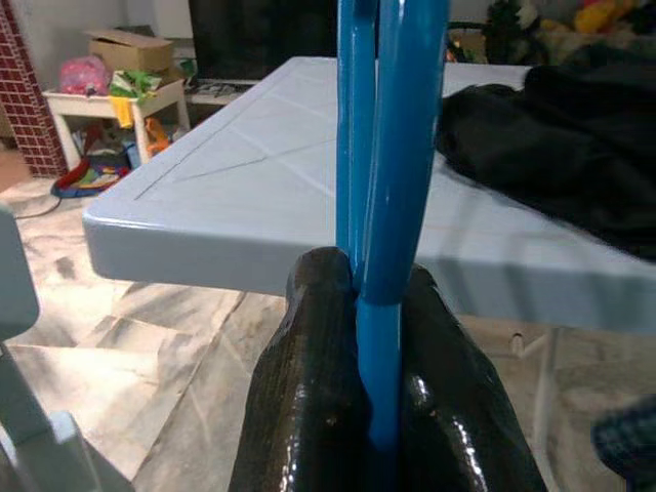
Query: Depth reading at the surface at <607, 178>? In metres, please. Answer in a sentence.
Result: The estimated depth of the surface at <607, 178> from the camera is 0.262 meters.
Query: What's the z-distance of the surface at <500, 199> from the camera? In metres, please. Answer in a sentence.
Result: The estimated depth of the surface at <500, 199> from the camera is 0.314 meters.
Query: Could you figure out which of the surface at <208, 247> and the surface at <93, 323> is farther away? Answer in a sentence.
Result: Between the surface at <208, 247> and the surface at <93, 323>, the more distant from the lens is the surface at <93, 323>.
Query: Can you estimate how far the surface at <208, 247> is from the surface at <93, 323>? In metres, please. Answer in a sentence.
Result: The segment joining the surface at <93, 323> and the surface at <208, 247> has a length of 1.154 meters.
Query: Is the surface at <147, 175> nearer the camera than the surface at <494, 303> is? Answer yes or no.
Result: no
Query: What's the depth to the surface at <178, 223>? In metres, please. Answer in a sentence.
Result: In camera coordinates, the surface at <178, 223> has a depth of 0.267 meters.
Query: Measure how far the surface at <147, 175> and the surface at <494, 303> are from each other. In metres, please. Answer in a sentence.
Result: The distance from the surface at <147, 175> to the surface at <494, 303> is 0.268 meters.
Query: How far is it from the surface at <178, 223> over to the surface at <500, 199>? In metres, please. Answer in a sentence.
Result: As the crow flies, the surface at <178, 223> to the surface at <500, 199> is 0.229 meters.
